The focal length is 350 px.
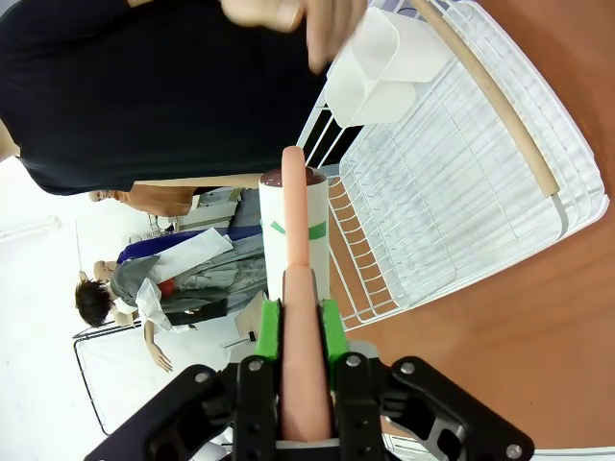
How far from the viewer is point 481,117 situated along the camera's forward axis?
1.295 ft

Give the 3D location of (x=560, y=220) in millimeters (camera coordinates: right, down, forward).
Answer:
(182, -12, 204)

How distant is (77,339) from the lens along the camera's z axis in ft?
9.151

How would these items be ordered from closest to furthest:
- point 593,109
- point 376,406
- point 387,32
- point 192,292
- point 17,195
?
1. point 376,406
2. point 593,109
3. point 387,32
4. point 192,292
5. point 17,195

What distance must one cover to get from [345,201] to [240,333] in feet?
8.001

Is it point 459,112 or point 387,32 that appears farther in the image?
point 459,112

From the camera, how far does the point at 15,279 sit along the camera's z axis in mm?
2864

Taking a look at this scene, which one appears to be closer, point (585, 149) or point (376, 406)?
point (376, 406)

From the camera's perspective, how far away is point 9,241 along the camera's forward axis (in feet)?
9.796

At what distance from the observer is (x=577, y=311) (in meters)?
0.321

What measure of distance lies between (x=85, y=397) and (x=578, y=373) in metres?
3.722

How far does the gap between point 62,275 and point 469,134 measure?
3954mm

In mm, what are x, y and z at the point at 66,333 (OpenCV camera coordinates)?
(-2458, 990, 2852)

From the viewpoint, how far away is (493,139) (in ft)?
1.275

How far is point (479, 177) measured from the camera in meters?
0.423

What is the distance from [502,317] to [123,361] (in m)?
3.383

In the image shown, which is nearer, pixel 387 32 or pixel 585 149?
pixel 585 149

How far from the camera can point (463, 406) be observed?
82 mm

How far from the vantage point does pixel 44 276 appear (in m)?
3.010

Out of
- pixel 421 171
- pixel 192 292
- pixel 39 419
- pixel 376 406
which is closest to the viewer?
pixel 376 406

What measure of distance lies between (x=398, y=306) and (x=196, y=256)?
4.415ft

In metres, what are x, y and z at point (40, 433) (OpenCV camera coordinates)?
(-2.707, 1.998, 2.335)

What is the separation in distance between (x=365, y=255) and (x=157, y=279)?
49.75 inches
